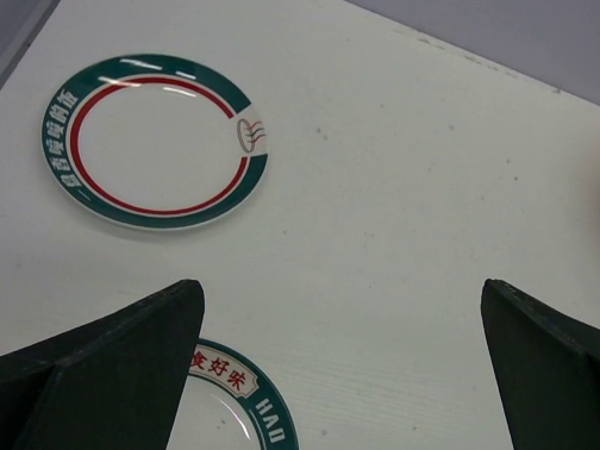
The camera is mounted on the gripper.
Q1. From the camera's view, does the red-ringed plate seen at <155, 143> sit to the right or to the left of the lettered plate seen at <247, 424>?
A1. left

Q2. Moving forward 82 mm, would the gripper's fingertips stop short of the lettered plate seen at <247, 424>?
A2. no

Q3. Judging by the image, which way, down or up, should the red-ringed plate seen at <155, 143> go to reach the lettered plate seen at <247, 424>?
A3. down

